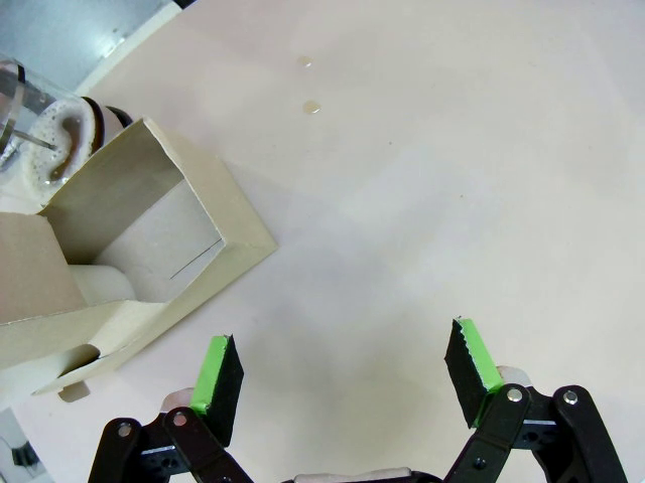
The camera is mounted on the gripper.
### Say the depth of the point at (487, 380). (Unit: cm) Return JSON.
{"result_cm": 9.7}

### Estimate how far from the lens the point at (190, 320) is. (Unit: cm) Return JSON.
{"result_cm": 25.7}

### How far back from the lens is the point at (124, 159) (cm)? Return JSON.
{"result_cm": 18.9}

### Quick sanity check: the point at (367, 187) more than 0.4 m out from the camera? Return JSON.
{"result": false}

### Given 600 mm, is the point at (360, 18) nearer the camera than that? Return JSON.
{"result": true}

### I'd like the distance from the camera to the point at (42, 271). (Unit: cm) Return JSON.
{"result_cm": 14.5}

